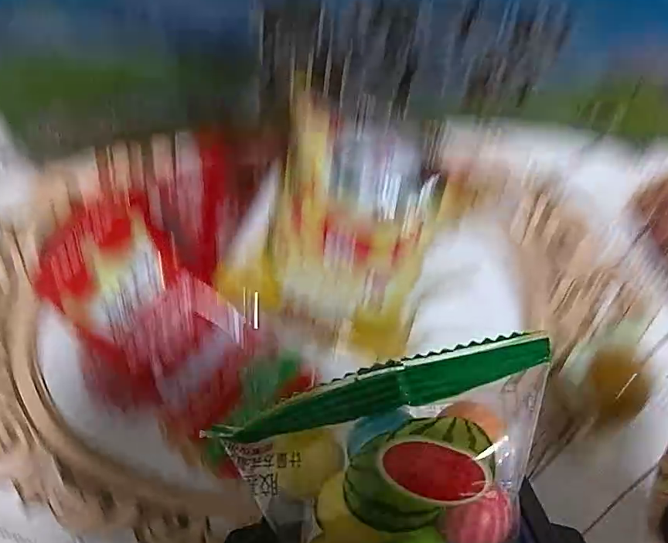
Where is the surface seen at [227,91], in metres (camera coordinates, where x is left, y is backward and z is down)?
(0.043, -0.175, -0.072)

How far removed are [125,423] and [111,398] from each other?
0.040 ft

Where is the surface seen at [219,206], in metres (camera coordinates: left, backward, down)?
(0.049, -0.200, -0.029)

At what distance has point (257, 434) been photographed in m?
0.090

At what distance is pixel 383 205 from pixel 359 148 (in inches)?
1.14

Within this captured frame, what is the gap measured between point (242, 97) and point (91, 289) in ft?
0.336

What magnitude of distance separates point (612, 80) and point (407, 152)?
9.8cm

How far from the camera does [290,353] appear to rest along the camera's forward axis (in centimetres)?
18.8

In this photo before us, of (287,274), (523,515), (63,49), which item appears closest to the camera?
(523,515)

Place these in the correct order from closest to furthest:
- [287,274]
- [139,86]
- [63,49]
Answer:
[63,49]
[139,86]
[287,274]

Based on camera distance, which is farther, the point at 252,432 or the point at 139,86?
the point at 139,86

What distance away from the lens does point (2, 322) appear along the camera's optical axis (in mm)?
183

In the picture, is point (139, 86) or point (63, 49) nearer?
point (63, 49)

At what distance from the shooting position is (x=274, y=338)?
0.189 meters

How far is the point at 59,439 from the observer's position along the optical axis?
0.179 metres

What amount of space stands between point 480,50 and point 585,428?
0.173 meters

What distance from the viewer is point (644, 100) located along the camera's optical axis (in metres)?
0.178

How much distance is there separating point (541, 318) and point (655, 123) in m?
0.123

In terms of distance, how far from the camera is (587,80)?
0.559 ft

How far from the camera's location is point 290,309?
0.192 metres

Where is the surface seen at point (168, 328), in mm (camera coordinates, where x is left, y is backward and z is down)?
(70, -189, 21)

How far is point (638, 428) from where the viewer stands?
19.1 cm

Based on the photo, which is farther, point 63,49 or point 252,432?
point 63,49
